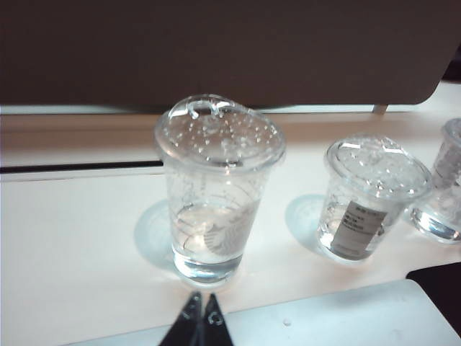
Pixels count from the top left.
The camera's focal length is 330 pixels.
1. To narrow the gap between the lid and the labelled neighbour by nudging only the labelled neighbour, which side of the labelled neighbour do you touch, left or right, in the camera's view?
Right.
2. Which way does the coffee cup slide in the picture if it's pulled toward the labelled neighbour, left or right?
Right.
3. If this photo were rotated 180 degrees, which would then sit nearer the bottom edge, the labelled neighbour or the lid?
The lid.
